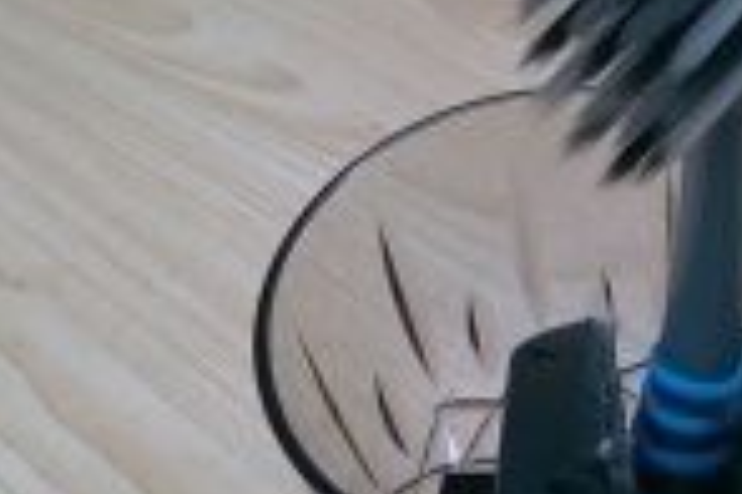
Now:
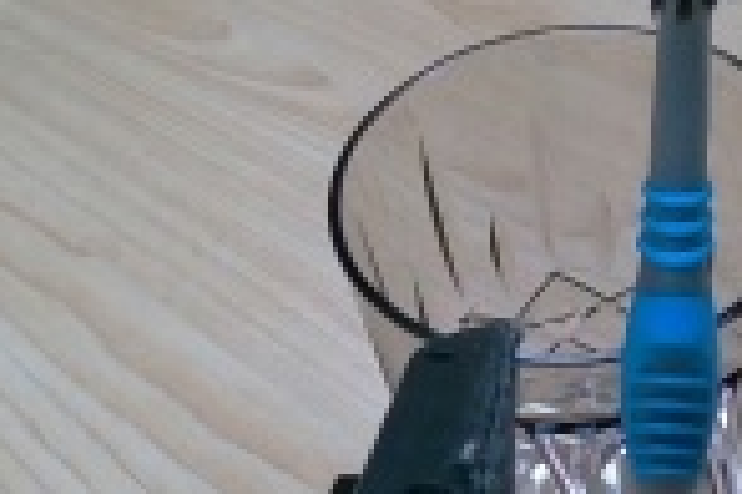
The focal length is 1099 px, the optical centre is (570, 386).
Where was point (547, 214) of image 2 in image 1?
[535, 291]
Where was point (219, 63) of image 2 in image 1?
[179, 59]
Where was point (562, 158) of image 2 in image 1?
[553, 233]
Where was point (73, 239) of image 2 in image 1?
[9, 269]
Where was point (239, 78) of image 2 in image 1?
[201, 78]
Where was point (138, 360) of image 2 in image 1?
[77, 418]
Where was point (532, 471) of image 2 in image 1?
out of view
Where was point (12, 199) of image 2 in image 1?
out of view
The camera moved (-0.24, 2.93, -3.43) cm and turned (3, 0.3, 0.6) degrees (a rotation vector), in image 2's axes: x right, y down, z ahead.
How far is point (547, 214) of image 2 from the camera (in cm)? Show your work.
Match in image 1: (535, 291)
Lens distortion: small
Without the rotation = (535, 291) rotated by (-3, -0.3, -0.6) degrees = (529, 349)
Parallax in y = 349 - 214 = 135 px
Pixels from centre = 349 - 386 = -37 px
Depth = (focal length * move down - pixels from centre * move ahead) / parallax = (1099 * 2.93 - (-37) * (-3.43)) / 135 = (3220.07 - 126.91) / 135 = 3093.16 / 135 = 22.9 cm
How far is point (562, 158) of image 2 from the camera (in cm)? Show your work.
Match in image 1: (553, 233)
Lens distortion: small
Without the rotation = (553, 233) rotated by (-3, -0.3, -0.6) degrees = (546, 291)
Parallax in y = 291 - 158 = 133 px
Pixels from centre = 291 - 386 = -95 px
Depth = (focal length * move down - pixels from centre * move ahead) / parallax = (1099 * 2.93 - (-95) * (-3.43)) / 133 = (3220.07 - 325.85) / 133 = 2894.22 / 133 = 21.8 cm
